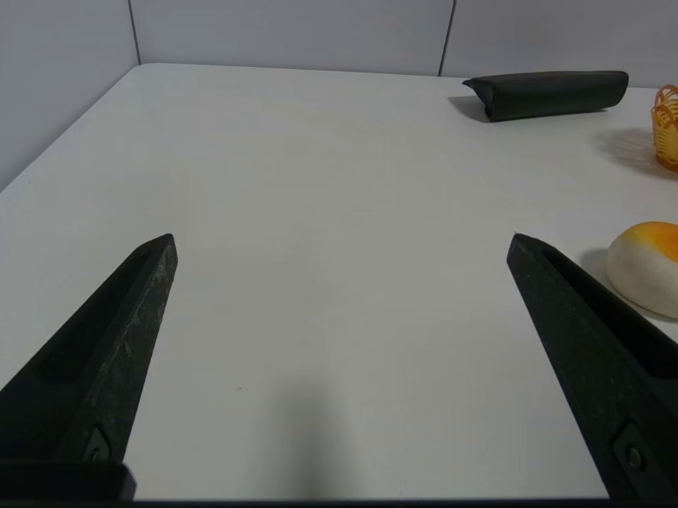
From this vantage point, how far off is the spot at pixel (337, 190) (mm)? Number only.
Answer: 362
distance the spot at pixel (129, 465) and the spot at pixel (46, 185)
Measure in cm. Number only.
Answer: 25.8
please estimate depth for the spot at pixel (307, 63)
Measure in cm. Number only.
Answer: 60.2
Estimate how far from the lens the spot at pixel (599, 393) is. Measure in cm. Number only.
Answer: 9.0
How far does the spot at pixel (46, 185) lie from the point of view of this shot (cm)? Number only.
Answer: 33.9
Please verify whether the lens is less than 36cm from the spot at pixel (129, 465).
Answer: yes
